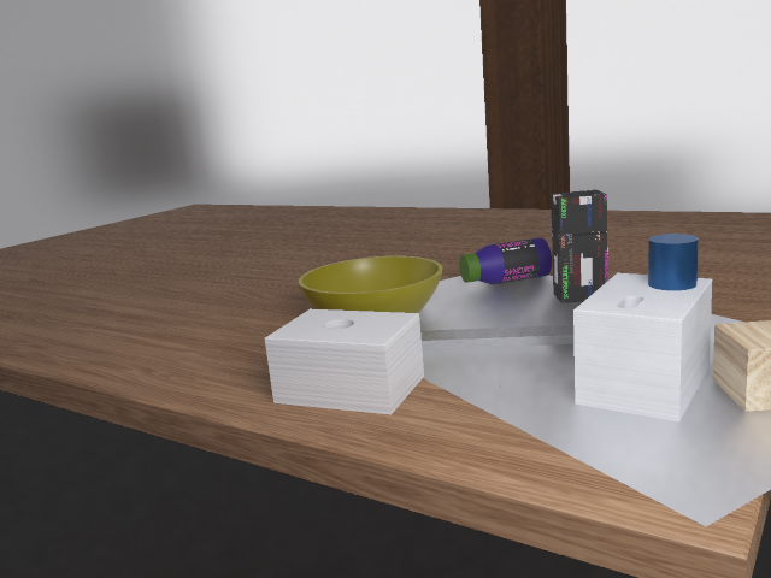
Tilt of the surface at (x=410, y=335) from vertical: 0 degrees
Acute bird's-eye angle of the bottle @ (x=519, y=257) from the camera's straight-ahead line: 77 degrees
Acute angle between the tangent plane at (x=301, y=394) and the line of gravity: 0 degrees
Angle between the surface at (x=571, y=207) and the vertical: 0 degrees
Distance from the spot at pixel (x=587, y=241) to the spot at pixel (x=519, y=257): 0.097 metres
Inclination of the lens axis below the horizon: 15 degrees
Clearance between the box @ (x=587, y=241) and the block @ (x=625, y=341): 0.141 metres
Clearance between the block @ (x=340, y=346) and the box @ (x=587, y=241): 0.206 metres
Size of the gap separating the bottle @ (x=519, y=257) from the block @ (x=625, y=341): 0.219 metres
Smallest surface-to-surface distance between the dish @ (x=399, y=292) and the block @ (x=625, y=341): 0.175 metres
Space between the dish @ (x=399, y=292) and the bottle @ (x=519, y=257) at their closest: 0.048 metres
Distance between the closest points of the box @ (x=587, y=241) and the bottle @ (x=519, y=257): 0.050 metres
